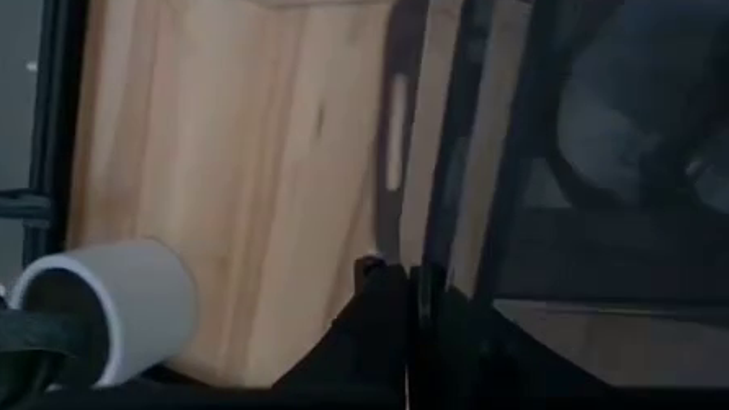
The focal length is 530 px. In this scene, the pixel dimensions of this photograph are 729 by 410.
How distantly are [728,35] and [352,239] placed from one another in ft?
0.739

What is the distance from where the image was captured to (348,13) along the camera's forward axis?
32.4cm

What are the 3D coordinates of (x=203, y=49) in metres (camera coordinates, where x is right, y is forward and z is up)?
(-0.110, 0.361, 0.107)

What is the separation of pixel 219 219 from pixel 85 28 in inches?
6.97

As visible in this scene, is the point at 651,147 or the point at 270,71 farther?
the point at 270,71

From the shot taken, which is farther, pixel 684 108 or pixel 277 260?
pixel 277 260

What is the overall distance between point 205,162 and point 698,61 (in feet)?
0.980

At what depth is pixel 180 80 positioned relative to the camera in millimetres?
371

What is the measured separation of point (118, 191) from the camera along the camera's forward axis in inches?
15.84

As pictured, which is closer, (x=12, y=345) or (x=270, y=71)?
(x=12, y=345)

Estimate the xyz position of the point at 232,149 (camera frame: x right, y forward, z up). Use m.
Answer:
(-0.091, 0.364, 0.038)

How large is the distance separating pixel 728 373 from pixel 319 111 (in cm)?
26.2

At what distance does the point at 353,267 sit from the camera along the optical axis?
0.345 m

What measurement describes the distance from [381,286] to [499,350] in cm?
2.7

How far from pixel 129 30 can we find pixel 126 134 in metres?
0.076

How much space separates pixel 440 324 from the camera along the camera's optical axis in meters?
0.080

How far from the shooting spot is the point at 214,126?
1.202ft

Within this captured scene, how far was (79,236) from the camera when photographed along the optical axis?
42.2cm

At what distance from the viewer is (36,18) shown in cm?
39.6

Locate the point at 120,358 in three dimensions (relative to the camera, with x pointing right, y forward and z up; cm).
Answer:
(-15.8, 34.3, -10.0)

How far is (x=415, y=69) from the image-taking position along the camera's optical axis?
315mm
